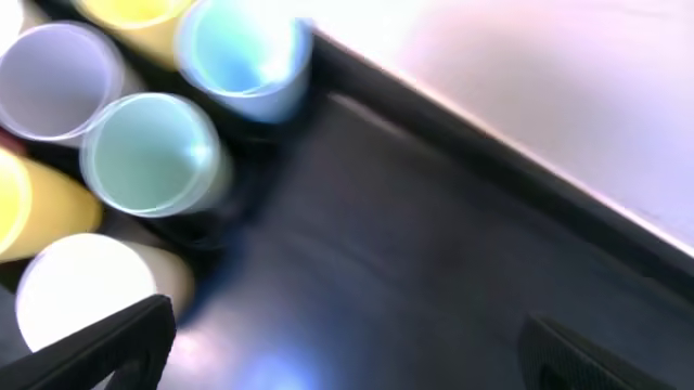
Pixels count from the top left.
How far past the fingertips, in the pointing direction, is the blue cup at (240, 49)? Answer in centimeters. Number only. 18.1
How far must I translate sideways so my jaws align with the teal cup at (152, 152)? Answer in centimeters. 13.1 to the left
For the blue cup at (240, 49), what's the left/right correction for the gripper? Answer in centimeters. 8.3 to the left
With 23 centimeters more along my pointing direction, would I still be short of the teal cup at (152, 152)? no
